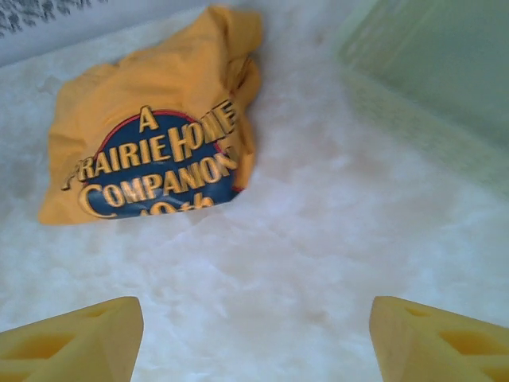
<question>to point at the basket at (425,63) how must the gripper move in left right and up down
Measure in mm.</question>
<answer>right by 147 mm / up by 58 mm</answer>
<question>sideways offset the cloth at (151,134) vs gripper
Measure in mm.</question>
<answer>left by 94 mm</answer>
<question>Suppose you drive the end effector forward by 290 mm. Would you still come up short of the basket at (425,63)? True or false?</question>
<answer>false</answer>
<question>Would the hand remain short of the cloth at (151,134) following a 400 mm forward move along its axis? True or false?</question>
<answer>false</answer>
